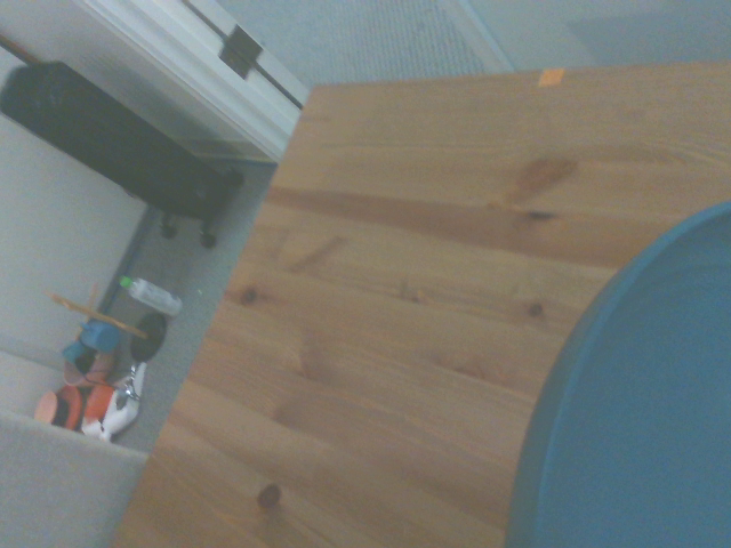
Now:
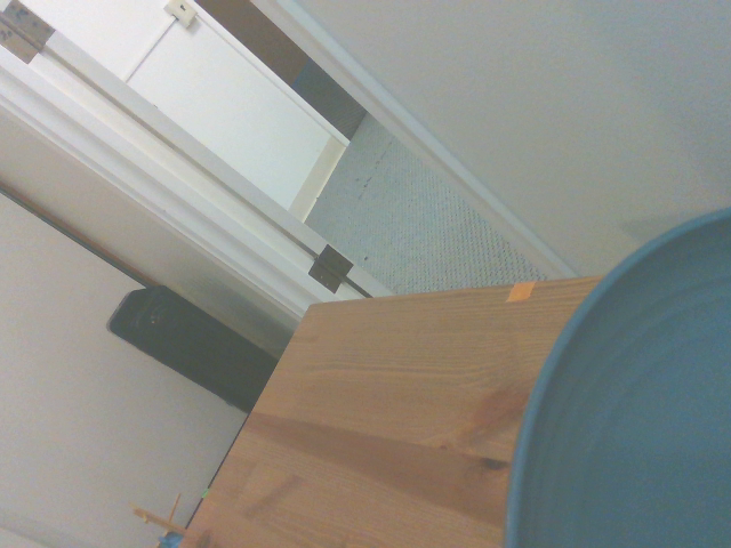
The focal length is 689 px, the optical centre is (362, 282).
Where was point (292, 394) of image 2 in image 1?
[314, 170]
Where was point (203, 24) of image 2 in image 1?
out of view
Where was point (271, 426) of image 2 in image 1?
[297, 197]
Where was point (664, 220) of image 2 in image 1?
[609, 21]
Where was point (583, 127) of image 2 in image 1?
out of view
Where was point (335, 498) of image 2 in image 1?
[386, 249]
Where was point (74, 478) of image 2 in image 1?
out of view
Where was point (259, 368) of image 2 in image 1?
[165, 155]
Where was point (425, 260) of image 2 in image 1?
[330, 48]
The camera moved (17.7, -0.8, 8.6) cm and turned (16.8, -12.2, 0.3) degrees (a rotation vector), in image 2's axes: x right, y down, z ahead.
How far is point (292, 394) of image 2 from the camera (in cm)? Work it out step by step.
In image 1: (314, 170)
Lens distortion: small
With the camera's turn undone = (314, 170) rotated by (-16.8, 12.2, -0.3) degrees = (462, 374)
Parallax in x = 462 - 292 = 170 px
Pixels from centre = 462 - 362 = 100 px
Depth = (focal length * move right - pixels from centre * move ahead) / parallax = (689 * 17.7 - 100 * 8.6) / 170 = (12195.3 - 860) / 170 = 11335.3 / 170 = 66.7 cm
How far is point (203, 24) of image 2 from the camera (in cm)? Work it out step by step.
In image 1: out of view, so can't triangulate
Depth ~ 311.5 cm
